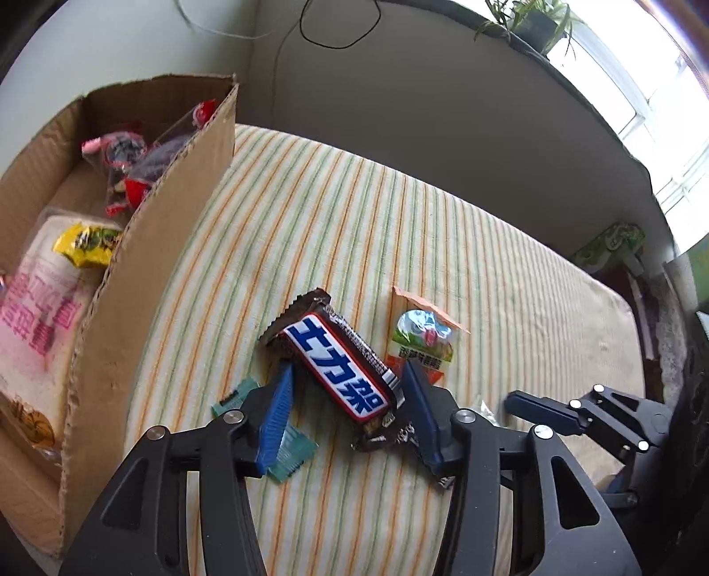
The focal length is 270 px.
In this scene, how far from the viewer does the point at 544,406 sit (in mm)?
123

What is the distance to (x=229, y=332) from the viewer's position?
0.123 m

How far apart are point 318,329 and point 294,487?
0.075 meters

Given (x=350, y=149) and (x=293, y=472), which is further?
(x=350, y=149)

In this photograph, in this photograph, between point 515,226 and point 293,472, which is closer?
point 293,472

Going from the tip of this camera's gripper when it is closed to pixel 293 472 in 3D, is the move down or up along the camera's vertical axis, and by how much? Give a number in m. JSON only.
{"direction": "down", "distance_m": 0.046}

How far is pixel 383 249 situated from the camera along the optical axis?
16.9 centimetres

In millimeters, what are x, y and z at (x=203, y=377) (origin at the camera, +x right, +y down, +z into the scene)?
(-68, 39, 110)

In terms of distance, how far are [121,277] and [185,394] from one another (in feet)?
0.210

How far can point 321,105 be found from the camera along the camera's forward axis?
1.581 feet

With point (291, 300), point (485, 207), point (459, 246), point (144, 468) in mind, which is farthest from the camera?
point (485, 207)

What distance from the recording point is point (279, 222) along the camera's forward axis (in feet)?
0.511

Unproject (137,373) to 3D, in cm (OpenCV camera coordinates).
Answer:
(-10.2, 3.8, 9.9)

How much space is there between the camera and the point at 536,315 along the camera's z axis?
0.190 metres

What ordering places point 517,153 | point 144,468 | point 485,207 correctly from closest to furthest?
point 144,468 < point 517,153 < point 485,207

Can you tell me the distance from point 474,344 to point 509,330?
0.133 ft

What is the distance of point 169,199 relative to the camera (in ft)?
0.287

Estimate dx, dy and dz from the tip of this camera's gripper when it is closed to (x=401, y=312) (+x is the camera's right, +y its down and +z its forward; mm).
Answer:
(28, -26, 11)

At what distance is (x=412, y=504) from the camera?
109 millimetres

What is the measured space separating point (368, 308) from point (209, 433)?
10.4 cm

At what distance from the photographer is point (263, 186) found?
0.540 ft

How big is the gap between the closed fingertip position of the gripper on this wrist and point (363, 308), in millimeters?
34

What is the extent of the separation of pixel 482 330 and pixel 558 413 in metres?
0.078

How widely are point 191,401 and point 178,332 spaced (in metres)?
0.034

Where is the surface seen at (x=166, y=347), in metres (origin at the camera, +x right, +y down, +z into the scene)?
(-0.089, 0.026, 0.110)

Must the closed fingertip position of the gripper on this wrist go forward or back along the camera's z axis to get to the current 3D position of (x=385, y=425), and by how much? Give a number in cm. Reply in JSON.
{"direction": "back", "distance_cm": 1.9}

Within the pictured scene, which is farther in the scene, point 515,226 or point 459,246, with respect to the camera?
point 515,226
